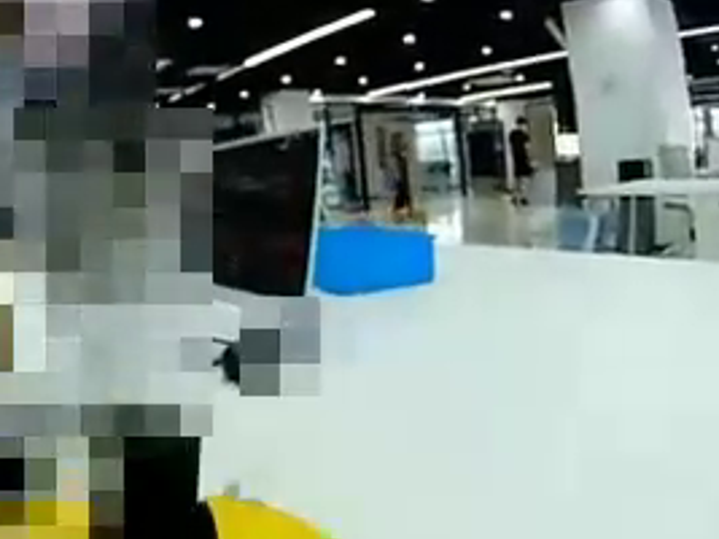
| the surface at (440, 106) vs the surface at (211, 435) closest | The surface at (211, 435) |
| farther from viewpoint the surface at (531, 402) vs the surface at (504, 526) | The surface at (531, 402) |
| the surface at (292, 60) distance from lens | 5.408 meters |
